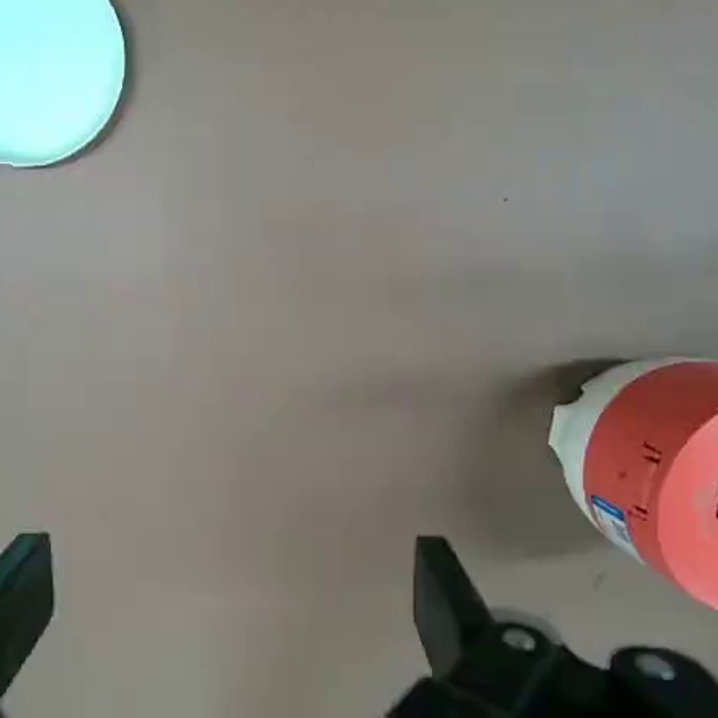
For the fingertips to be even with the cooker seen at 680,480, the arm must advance 26 cm.
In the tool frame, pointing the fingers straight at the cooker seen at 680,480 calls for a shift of 29 cm to the right and 7 cm down.
